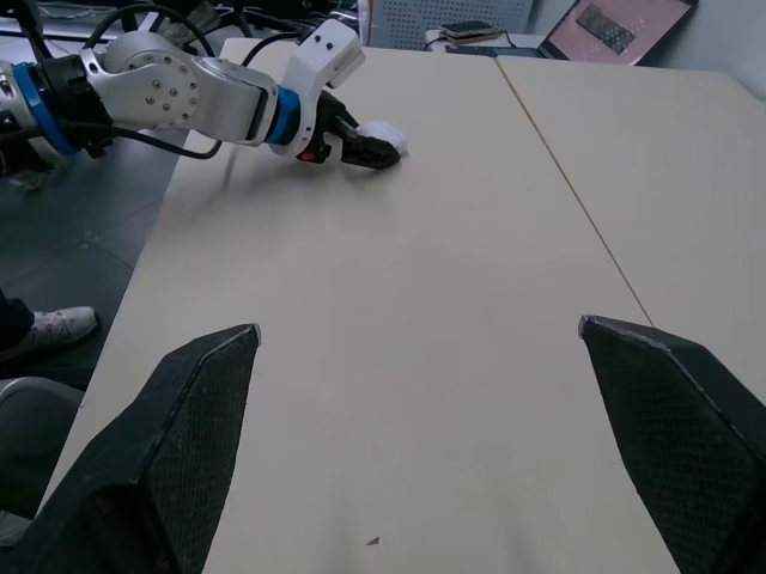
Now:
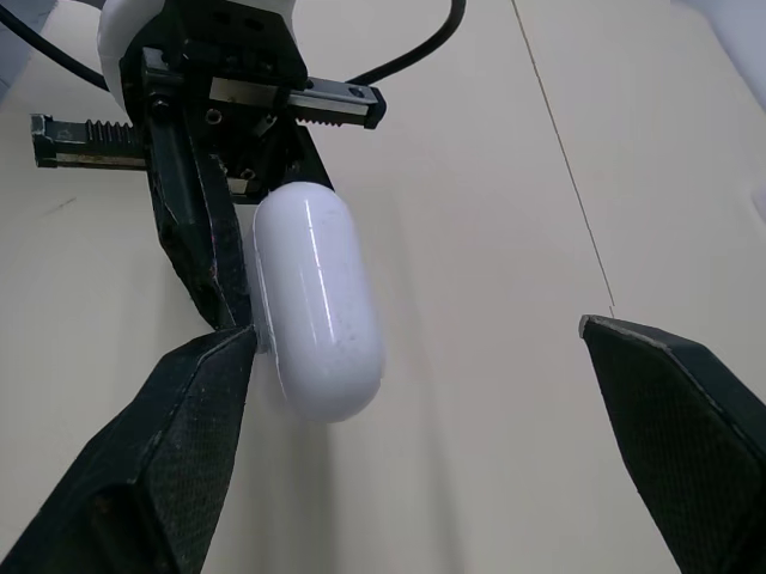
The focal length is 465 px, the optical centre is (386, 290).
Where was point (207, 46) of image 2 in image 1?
moved
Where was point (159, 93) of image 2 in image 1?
moved
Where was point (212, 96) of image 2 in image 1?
moved
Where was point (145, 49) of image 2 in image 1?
moved
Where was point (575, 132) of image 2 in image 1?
[627, 223]
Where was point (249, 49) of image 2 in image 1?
moved
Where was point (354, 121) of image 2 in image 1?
moved
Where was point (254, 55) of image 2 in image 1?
moved
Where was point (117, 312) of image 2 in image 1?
[242, 478]
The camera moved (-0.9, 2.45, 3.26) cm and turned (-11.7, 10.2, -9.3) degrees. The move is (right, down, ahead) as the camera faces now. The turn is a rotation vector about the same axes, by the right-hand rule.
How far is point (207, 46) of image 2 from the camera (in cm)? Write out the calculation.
Match in image 1: it moved, so can't triangulate
Depth ≈ 12.8 cm
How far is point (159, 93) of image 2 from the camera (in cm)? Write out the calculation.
Match in image 1: it moved, so can't triangulate
Depth ≈ 12.8 cm
